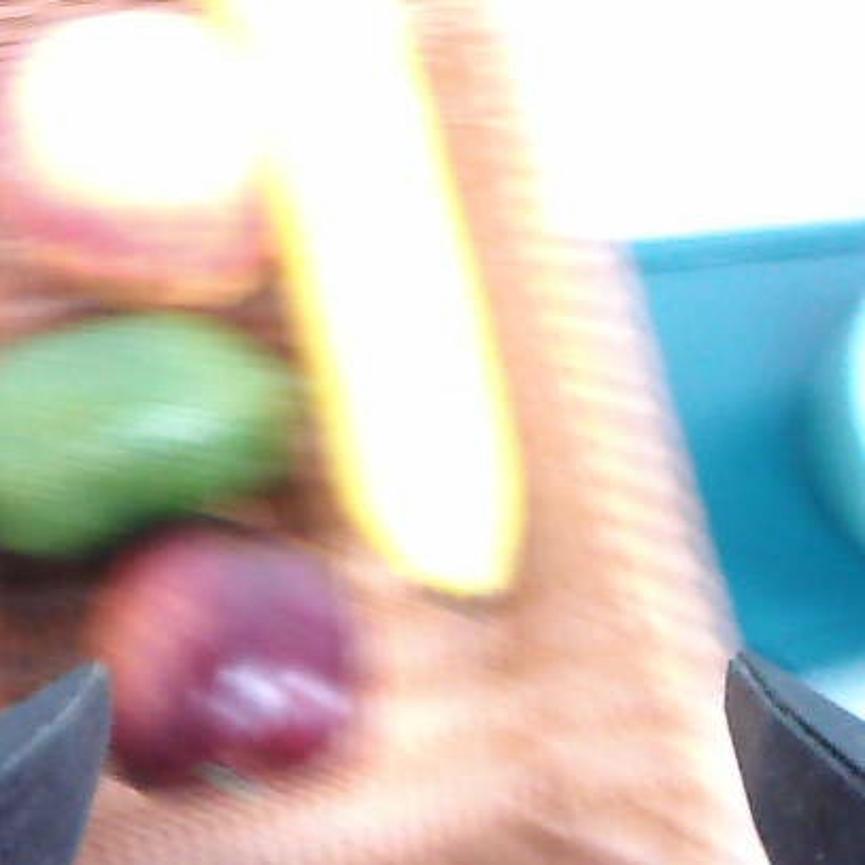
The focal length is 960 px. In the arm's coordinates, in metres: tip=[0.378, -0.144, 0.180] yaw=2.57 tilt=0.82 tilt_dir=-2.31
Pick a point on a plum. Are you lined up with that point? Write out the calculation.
Plum: pixel (232, 655)
Going straight down, the gripper lands at: (329, 803)
Error right in the picture ≈ -0.027 m
Error up in the picture ≈ 0.023 m
Picture right, in the arm's axes = (cos(yaw), sin(yaw)) = (cos(2.57), sin(2.57)) = (-0.841, 0.541)
Picture up, in the arm's axes = (-sin(yaw), cos(yaw)) = (-0.541, -0.841)
Move = error right × picture right + error up × picture up = -0.027 × (-0.841, 0.541) + 0.023 × (-0.541, -0.841) = (0.010, -0.034) m
Goal = tip + move = (0.378, -0.144) + (0.010, -0.034) = (0.388, -0.178) m
Distance to move = √(0.010² + (-0.034)²) = 0.035 m
Lined up (within 0.02 m)? 0.035 ≥ 0.02, so no
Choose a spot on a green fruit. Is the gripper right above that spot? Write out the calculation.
Green fruit: pixel (111, 432)
Going straight down, the gripper lands at: (329, 803)
Error right in the picture ≈ -0.057 m
Error up in the picture ≈ 0.073 m
Picture right, in the arm's axes = (cos(yaw), sin(yaw)) = (cos(2.57), sin(2.57)) = (-0.841, 0.541)
Picture up, in the arm's axes = (-sin(yaw), cos(yaw)) = (-0.541, -0.841)
Move = error right × picture right + error up × picture up = -0.057 × (-0.841, 0.541) + 0.073 × (-0.541, -0.841) = (0.008, -0.092) m
Goal = tip + move = (0.378, -0.144) + (0.008, -0.092) = (0.386, -0.236) m
Distance to move = √(0.008² + (-0.092)²) = 0.092 m
Lined up (within 0.02 m)? 0.092 ≥ 0.02, so no
